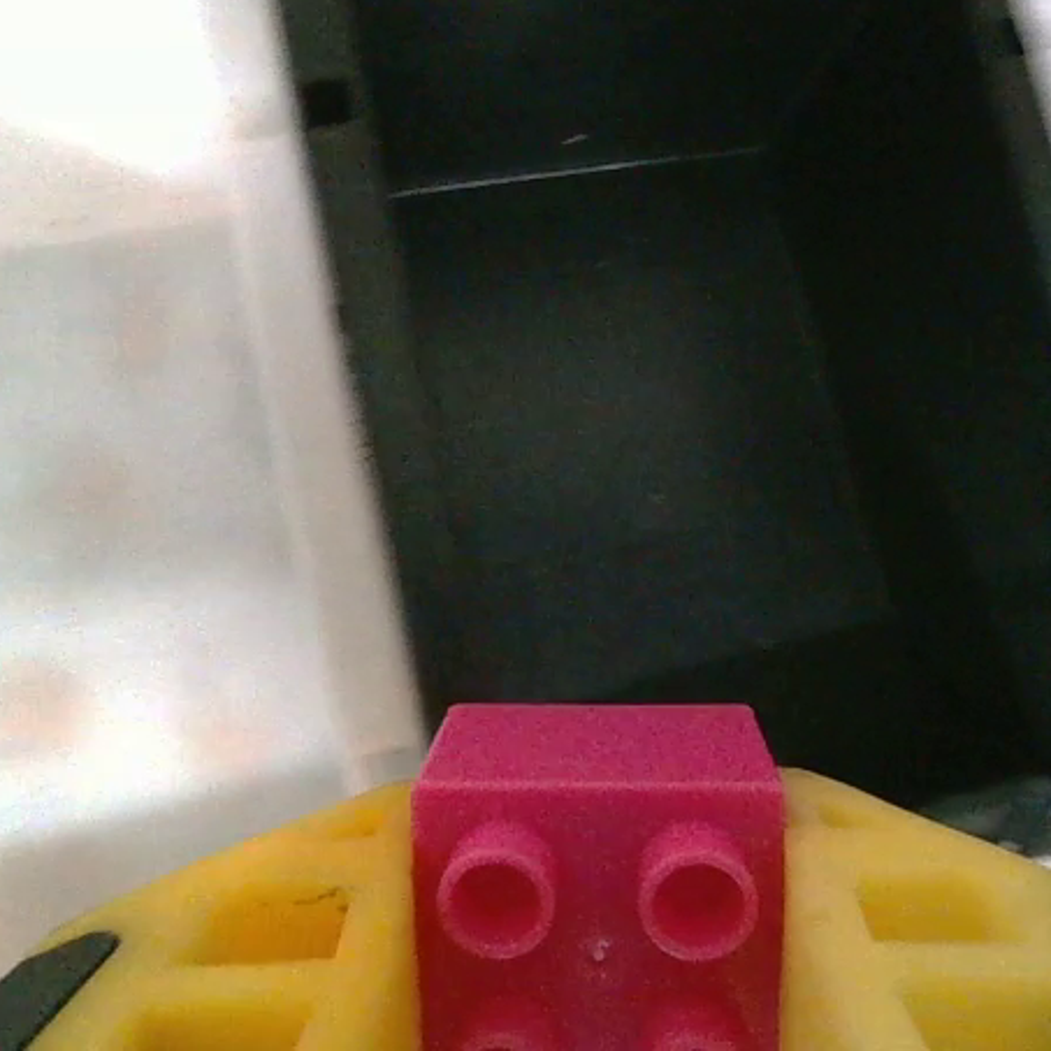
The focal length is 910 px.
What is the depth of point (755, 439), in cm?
21.0
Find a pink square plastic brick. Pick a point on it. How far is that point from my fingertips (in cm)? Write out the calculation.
Where the fingertips would meet: pixel (602, 826), depth ~ 9.4 cm
Pink square plastic brick: pixel (602, 843), depth ~ 7.2 cm
Forward = object depth - fingertip depth = 7.2 - 9.4 = -2.2 cm
Right of the fingertips ~ 0.0 cm
Down from the fingertips ~ -0.7 cm
Straight-line distance = sqrt(forward**2 + right**2 + down**2) = sqrt((-2.2)**2 + 0.0**2 + (-0.7)**2) = 2.3 cm
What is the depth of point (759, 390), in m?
0.212
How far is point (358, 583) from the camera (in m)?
0.116
